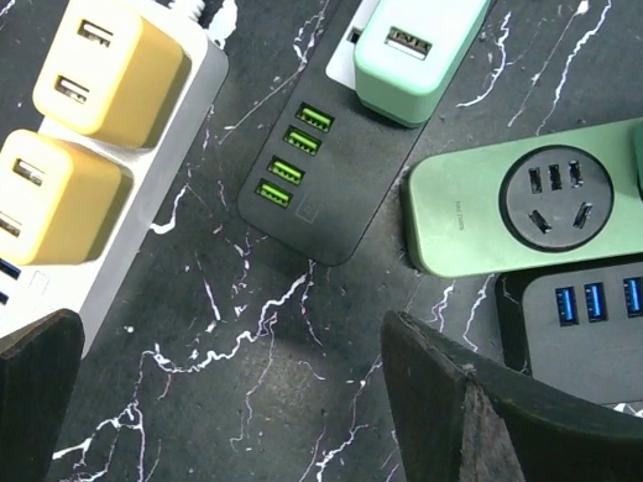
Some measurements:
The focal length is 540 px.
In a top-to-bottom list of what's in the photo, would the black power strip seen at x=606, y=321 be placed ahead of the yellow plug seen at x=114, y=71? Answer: no
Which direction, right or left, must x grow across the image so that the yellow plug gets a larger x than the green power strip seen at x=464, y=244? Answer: left
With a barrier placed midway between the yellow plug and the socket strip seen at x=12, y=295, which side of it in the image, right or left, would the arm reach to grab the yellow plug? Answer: right
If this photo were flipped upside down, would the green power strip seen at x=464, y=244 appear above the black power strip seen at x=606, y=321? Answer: no
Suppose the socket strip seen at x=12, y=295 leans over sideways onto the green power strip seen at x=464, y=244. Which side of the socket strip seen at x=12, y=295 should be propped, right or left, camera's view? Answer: right
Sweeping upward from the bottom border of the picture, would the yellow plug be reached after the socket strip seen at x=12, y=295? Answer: yes
